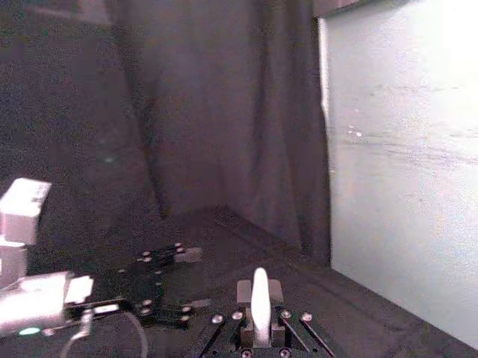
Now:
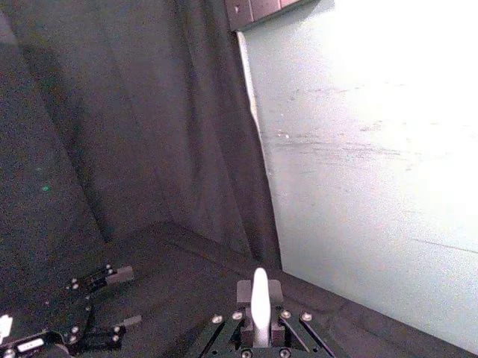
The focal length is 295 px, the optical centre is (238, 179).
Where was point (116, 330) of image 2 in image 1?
[185, 309]
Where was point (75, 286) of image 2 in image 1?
[147, 259]
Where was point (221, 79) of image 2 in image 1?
[295, 67]
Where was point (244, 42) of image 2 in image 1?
[325, 29]
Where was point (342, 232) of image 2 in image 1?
[407, 243]
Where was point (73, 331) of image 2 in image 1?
[145, 303]
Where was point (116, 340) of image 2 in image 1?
[184, 320]
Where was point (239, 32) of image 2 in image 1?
[321, 19]
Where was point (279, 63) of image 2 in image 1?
[362, 54]
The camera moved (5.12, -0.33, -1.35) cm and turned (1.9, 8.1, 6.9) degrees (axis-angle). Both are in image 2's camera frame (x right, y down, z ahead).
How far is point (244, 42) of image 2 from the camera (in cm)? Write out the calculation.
Match in image 1: (325, 29)
Lens distortion: small
With the camera's turn undone = (325, 29) rotated by (-1.9, -8.1, -6.9) degrees = (263, 38)
Parallax in x = 263 − 244 = 19 px
Pixels from centre = 263 − 238 = 25 px
Depth = (focal length × move right − pixels from centre × move ahead) ÷ parallax = (295 × 5.12 − 25 × (-1.35)) ÷ 19 = (1510.4 − (-33.75)) ÷ 19 = 1544.15 ÷ 19 = 81.3 cm
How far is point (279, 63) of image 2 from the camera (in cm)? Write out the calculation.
Match in image 1: (362, 54)
Lens distortion: small
With the camera's turn undone = (362, 54) rotated by (-1.9, -8.1, -6.9) degrees = (300, 60)
Parallax in x = 300 − 279 = 21 px
Pixels from centre = 300 − 238 = 62 px
Depth = (focal length × move right − pixels from centre × move ahead) ÷ parallax = (295 × 5.12 − 62 × (-1.35)) ÷ 21 = (1510.4 − (-83.7)) ÷ 21 = 1594.1 ÷ 21 = 75.9 cm
